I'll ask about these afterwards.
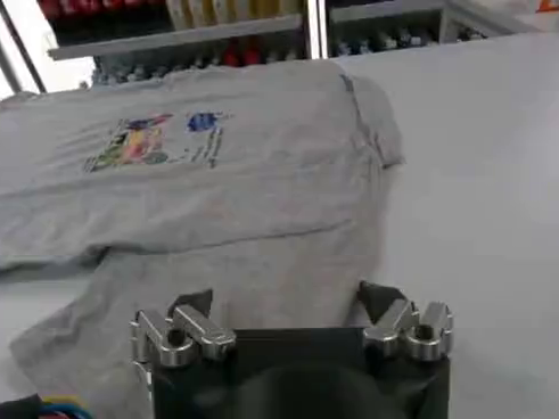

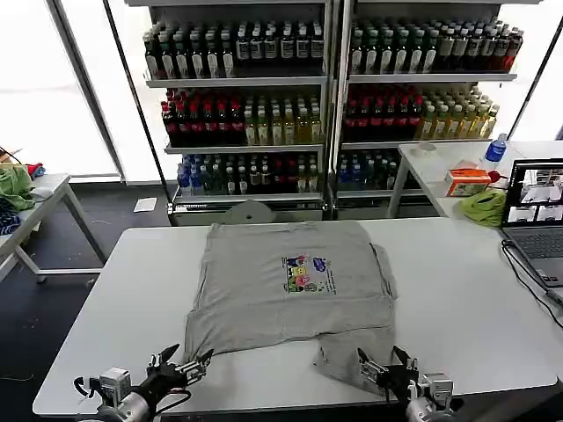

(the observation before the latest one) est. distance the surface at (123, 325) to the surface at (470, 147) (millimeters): 321
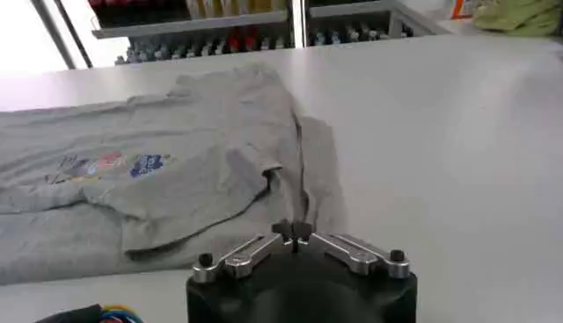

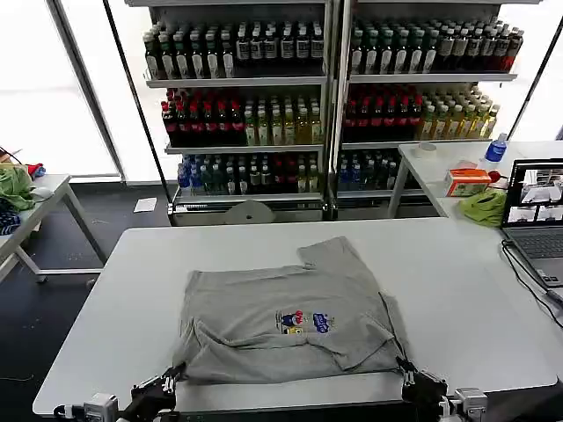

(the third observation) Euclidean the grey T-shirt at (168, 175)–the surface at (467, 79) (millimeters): 461
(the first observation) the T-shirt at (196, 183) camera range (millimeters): 347
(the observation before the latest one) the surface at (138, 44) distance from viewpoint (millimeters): 1570
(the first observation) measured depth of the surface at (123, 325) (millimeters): 231
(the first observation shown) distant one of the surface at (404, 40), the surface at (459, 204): surface at (404, 40)
